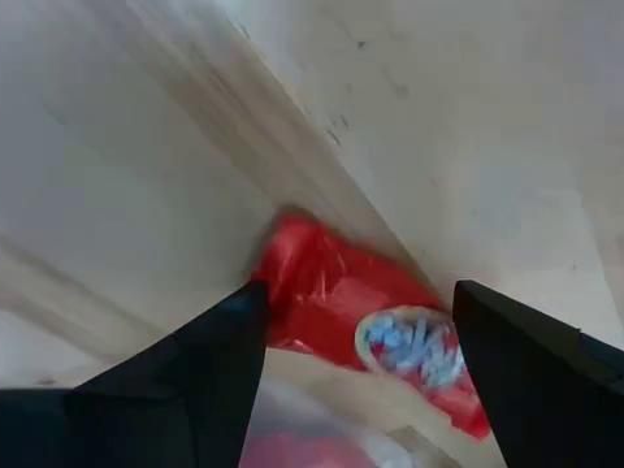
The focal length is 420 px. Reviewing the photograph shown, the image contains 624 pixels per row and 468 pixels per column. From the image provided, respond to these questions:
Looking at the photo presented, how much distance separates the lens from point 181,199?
10.3 cm

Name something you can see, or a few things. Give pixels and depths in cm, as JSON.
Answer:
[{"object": "red candy", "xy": [365, 330], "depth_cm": 11.1}]

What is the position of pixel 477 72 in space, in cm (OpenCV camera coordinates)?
(3.5, -3.4, 8.6)

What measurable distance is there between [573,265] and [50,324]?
15.6cm

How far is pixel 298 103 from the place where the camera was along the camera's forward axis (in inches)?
3.51

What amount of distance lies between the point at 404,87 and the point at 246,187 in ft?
0.14

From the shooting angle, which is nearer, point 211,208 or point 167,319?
point 211,208

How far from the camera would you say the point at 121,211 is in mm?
104

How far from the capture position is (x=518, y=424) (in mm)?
78

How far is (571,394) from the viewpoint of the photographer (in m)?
0.06

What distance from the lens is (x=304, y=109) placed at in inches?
3.54

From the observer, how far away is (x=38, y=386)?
0.15m

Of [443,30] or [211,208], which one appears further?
[211,208]

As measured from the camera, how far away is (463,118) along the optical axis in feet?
0.30

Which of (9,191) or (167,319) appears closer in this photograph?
(9,191)

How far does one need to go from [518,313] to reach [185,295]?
0.09 m

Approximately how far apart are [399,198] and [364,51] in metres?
0.04

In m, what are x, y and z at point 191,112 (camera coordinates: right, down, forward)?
(-0.025, -0.025, 0.090)
